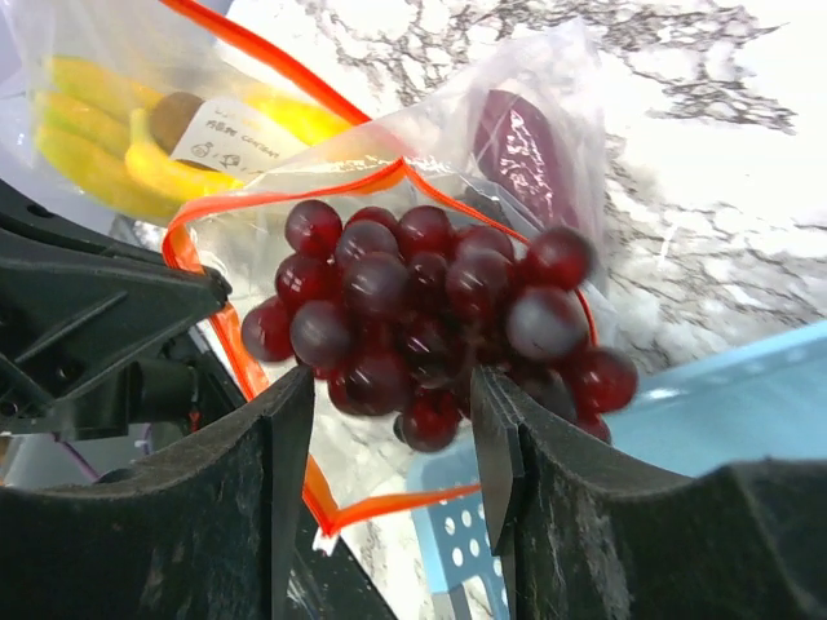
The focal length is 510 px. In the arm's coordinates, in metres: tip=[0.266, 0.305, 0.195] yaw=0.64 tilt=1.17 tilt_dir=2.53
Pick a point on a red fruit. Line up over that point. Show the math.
Red fruit: pixel (314, 225)
Spot straight below the gripper: (407, 375)
Error right in the image: about -0.029 m
Error up in the image: about 0.050 m
Image right, in the arm's axes = (cos(yaw), sin(yaw)) = (cos(0.64), sin(0.64)) = (0.802, 0.597)
Image up, in the arm's axes = (-sin(yaw), cos(yaw)) = (-0.597, 0.802)
Move = error right * image right + error up * image up = -0.029 * (0.802, 0.597) + 0.050 * (-0.597, 0.802) = (-0.053, 0.023) m
Target = tip + move = (0.266, 0.305) + (-0.053, 0.023) = (0.213, 0.328) m
Distance to move = sqrt((-0.053)^2 + 0.023^2) = 0.058 m
Lined up before moving (within 0.02 m)? 0.058 >= 0.02, so no
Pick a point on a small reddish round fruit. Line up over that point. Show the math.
Small reddish round fruit: pixel (561, 257)
Spot straight below the gripper: (407, 375)
Error right in the image: about 0.041 m
Error up in the image: about 0.035 m
Image right, in the arm's axes = (cos(yaw), sin(yaw)) = (cos(0.64), sin(0.64)) = (0.802, 0.597)
Image up, in the arm's axes = (-sin(yaw), cos(yaw)) = (-0.597, 0.802)
Move = error right * image right + error up * image up = 0.041 * (0.802, 0.597) + 0.035 * (-0.597, 0.802) = (0.012, 0.053) m
Target = tip + move = (0.266, 0.305) + (0.012, 0.053) = (0.278, 0.358) m
Distance to move = sqrt(0.012^2 + 0.053^2) = 0.054 m
Lined up before moving (within 0.02 m)? 0.054 >= 0.02, so no
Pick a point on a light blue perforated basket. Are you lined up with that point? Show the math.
Light blue perforated basket: pixel (747, 403)
Spot straight below the gripper: (407, 375)
Error right in the image: about 0.081 m
Error up in the image: about -0.009 m
Image right, in the arm's axes = (cos(yaw), sin(yaw)) = (cos(0.64), sin(0.64)) = (0.802, 0.597)
Image up, in the arm's axes = (-sin(yaw), cos(yaw)) = (-0.597, 0.802)
Move = error right * image right + error up * image up = 0.081 * (0.802, 0.597) + (-0.009) * (-0.597, 0.802) = (0.070, 0.041) m
Target = tip + move = (0.266, 0.305) + (0.070, 0.041) = (0.336, 0.346) m
Distance to move = sqrt(0.070^2 + 0.041^2) = 0.081 m
Lined up (within 0.02 m)? 0.081 >= 0.02, so no
